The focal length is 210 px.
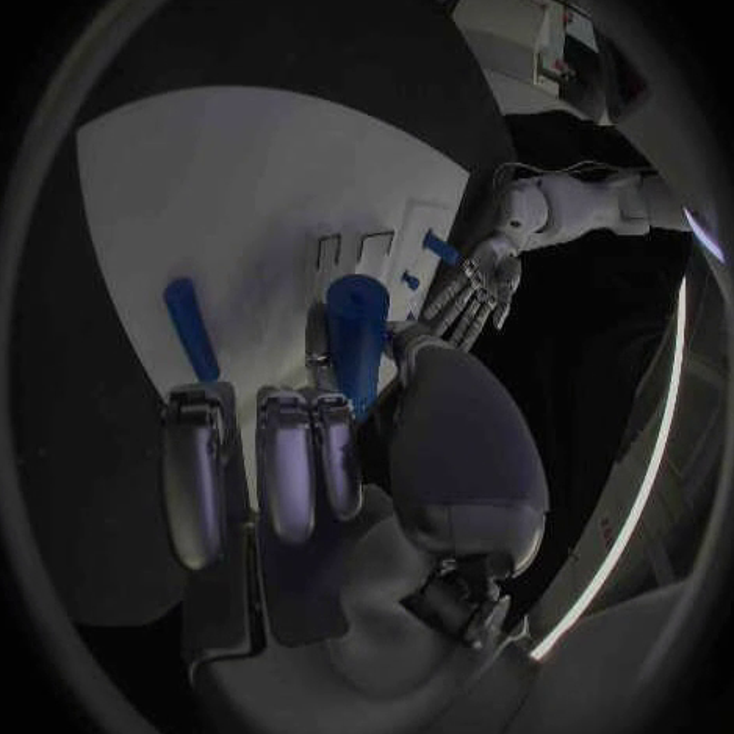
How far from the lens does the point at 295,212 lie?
0.336 feet

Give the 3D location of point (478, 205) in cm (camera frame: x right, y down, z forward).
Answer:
(22.3, -25.7, 34.4)

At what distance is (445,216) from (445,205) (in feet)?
0.056

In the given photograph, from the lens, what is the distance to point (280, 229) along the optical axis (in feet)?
0.333

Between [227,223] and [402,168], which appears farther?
[402,168]

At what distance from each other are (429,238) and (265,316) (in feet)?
0.666

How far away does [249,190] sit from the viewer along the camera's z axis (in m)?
0.077

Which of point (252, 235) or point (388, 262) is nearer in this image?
point (252, 235)

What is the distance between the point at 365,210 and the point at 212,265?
0.358ft

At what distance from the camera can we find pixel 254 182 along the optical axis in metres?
0.077

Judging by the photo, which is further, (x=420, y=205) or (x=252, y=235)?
(x=420, y=205)

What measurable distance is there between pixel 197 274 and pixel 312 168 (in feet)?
0.243

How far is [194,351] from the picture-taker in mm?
87

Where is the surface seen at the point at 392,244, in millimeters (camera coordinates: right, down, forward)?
(24, -94, 190)

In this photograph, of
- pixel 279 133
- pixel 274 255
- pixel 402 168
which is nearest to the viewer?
pixel 279 133

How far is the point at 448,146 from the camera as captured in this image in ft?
0.575

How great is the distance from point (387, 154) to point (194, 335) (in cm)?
15.6

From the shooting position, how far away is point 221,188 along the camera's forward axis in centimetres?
6.7

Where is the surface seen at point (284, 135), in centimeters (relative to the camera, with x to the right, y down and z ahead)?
(-3.9, -8.8, 7.3)

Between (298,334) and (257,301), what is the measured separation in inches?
1.77

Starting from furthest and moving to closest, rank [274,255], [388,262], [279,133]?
[388,262] > [274,255] > [279,133]

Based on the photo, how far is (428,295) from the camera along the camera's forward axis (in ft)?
1.187

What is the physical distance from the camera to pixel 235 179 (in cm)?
6.9
